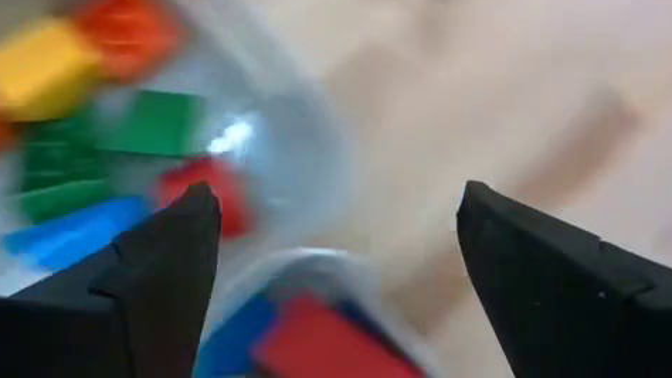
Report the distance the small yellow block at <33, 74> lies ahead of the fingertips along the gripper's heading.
7.8 cm in the pointing direction.
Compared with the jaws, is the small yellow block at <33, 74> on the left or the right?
left
